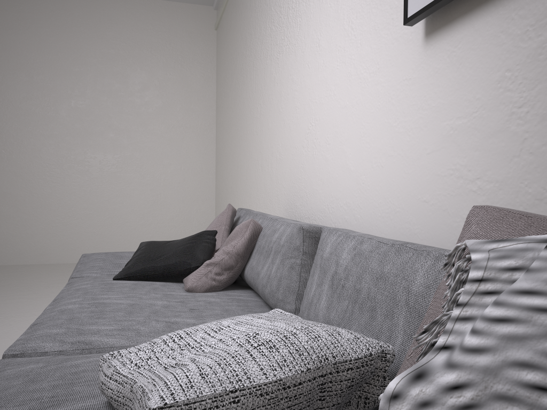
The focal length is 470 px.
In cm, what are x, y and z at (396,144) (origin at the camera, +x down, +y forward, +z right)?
(-20, 158, 35)

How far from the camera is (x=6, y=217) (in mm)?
5400

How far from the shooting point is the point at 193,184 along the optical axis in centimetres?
599

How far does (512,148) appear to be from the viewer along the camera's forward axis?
1067 mm

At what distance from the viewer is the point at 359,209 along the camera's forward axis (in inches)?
72.8

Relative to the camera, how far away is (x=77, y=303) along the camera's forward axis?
5.46ft

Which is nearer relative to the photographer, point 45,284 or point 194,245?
point 194,245

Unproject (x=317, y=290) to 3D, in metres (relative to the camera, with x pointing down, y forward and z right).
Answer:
(0.22, 1.23, 0.06)

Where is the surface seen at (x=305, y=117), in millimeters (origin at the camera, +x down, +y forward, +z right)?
(-465, 2505, 71)

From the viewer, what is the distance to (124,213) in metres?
5.76

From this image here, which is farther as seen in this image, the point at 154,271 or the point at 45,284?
the point at 45,284

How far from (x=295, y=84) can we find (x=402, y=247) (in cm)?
189

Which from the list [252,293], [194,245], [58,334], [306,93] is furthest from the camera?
[306,93]

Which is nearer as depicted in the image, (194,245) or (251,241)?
(251,241)

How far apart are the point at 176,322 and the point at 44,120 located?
4921 mm

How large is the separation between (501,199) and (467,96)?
0.29 metres

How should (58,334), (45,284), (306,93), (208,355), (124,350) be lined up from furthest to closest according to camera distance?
(45,284), (306,93), (58,334), (124,350), (208,355)

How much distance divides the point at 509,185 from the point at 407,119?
0.50 meters

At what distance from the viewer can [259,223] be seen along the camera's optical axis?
209 centimetres

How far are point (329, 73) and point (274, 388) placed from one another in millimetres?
1765

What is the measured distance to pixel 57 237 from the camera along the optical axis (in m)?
5.56

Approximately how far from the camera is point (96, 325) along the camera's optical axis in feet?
4.66

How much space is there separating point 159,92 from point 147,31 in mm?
737
